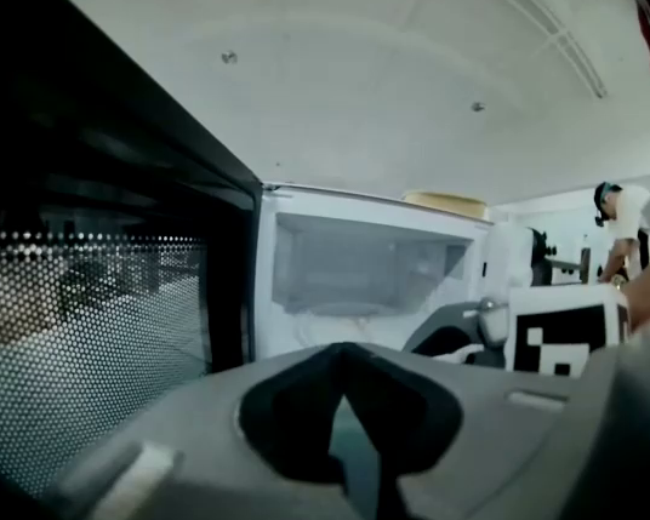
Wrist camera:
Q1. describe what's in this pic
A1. A gripper camera faces an open, empty-looking microwave with its door swung out to the left, with a black-and-white marker block and a person in a cap on the right under a white ceiling.

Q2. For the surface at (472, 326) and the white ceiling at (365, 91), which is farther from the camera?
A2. The white ceiling at (365, 91)

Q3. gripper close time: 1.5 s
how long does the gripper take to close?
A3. 1.5 s

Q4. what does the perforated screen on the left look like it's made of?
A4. Probably metal

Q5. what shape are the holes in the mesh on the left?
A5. Small and round

